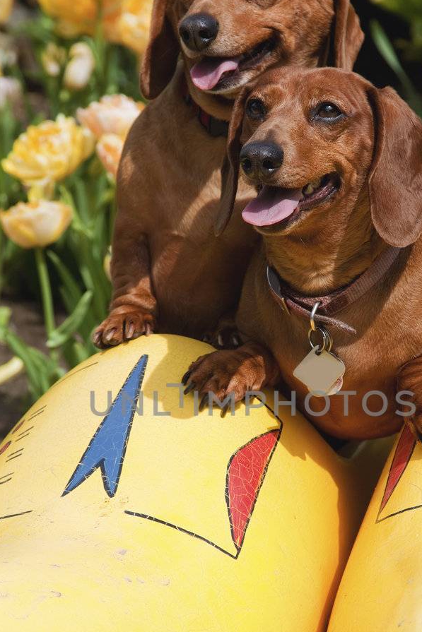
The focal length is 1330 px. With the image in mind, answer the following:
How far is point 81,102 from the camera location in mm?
4315

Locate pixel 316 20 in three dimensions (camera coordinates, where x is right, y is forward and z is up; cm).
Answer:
(20, 257, 56)

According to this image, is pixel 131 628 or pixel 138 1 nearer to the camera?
pixel 131 628

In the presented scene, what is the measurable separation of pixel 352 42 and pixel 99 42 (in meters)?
1.64

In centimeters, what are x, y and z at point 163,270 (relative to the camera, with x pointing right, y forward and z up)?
(-10, 270, 9)

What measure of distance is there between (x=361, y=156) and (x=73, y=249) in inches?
74.3

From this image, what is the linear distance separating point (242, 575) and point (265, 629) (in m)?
0.10

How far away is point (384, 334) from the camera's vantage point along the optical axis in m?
2.37

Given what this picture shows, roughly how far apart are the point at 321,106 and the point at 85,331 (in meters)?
1.45

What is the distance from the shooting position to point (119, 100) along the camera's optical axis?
3486mm

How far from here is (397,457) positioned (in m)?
2.41

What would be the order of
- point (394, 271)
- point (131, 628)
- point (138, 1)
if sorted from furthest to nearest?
point (138, 1)
point (394, 271)
point (131, 628)

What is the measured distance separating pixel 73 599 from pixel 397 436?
778 millimetres

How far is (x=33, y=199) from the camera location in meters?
3.41

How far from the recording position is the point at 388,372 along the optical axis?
241 centimetres

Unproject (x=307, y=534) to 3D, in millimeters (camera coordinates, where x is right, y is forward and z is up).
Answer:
(173, 2370, -393)

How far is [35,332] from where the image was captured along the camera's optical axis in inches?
173

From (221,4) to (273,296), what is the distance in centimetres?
54

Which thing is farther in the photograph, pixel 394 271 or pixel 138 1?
pixel 138 1

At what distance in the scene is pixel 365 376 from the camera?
240 cm

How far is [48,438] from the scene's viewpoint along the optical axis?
7.97 ft

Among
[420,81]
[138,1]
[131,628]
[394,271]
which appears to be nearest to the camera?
[131,628]

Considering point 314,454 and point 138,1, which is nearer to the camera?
point 314,454
